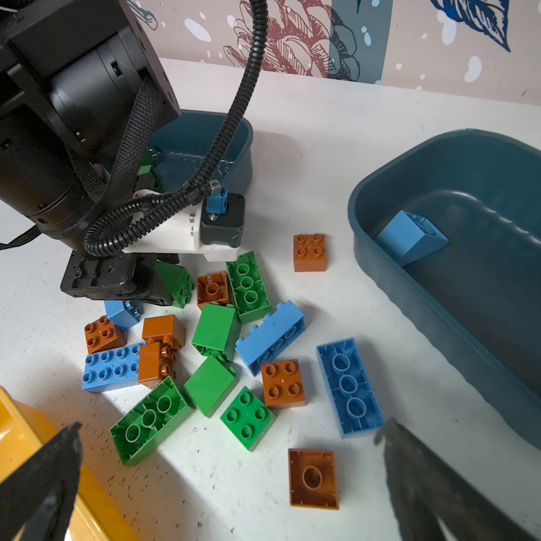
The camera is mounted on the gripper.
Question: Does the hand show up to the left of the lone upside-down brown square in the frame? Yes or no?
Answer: yes

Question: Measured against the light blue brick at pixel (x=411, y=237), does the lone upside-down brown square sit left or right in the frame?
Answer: left

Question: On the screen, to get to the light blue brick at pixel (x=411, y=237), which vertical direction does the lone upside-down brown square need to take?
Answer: up

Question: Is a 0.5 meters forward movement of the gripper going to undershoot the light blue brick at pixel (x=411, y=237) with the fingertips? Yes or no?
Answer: no

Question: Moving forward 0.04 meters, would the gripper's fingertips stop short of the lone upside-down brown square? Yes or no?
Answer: yes

